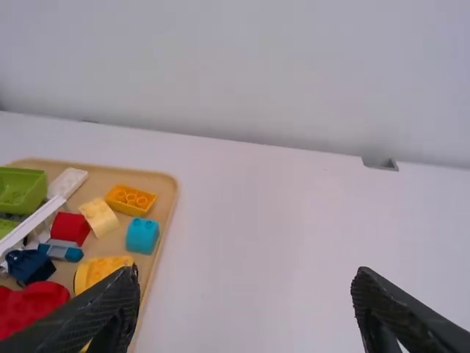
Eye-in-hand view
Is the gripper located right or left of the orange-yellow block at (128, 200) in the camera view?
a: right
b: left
a: right
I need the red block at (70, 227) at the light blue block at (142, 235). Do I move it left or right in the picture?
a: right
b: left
a: right
